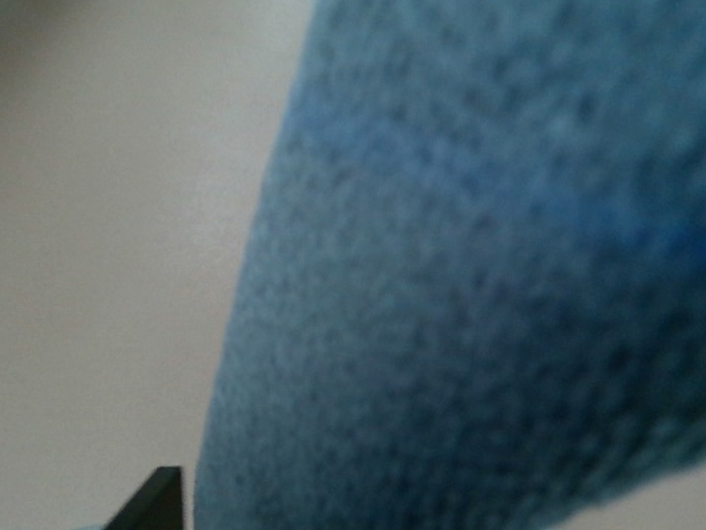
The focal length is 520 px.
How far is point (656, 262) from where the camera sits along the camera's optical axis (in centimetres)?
6.7

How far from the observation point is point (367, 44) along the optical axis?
83mm

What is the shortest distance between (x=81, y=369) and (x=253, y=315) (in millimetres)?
320

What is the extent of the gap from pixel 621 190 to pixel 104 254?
16.89 inches

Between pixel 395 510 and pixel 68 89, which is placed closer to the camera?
pixel 395 510

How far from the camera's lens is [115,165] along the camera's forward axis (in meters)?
0.48

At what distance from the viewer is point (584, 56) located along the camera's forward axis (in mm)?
70

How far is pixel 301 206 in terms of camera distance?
92 millimetres

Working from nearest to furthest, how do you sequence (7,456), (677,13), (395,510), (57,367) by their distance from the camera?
(677,13), (395,510), (7,456), (57,367)

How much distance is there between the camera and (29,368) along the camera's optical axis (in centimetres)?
35.6

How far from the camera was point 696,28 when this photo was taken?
0.07m

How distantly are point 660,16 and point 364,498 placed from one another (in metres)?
0.09

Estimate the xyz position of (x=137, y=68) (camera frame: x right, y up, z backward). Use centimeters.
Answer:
(-23.6, 21.5, -57.3)

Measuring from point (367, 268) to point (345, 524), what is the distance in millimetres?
52

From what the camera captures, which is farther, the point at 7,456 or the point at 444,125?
the point at 7,456

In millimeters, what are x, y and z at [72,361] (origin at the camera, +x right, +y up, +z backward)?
(-201, -69, -365)

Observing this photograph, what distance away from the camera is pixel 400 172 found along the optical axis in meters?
0.08

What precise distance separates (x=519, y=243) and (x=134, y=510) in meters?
0.11

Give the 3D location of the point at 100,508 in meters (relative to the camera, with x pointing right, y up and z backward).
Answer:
(-0.157, -0.151, -0.313)

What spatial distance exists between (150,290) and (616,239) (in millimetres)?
398

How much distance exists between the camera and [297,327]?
0.318 ft

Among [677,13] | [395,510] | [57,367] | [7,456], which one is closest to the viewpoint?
[677,13]

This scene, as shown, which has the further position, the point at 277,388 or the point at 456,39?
the point at 277,388
